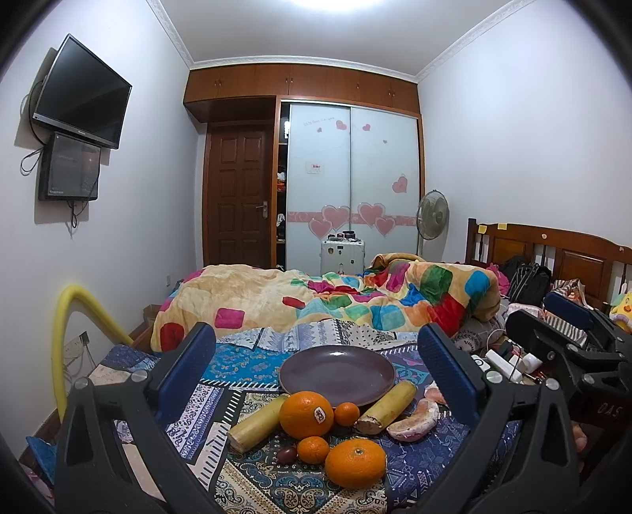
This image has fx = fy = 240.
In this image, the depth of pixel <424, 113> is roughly 2.12 m.
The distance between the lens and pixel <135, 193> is 1.34 m.
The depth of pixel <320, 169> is 2.22 m.
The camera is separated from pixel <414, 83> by 2.13 m.
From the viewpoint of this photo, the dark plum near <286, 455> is 0.20 m away.
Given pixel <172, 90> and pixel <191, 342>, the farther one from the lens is pixel <172, 90>.
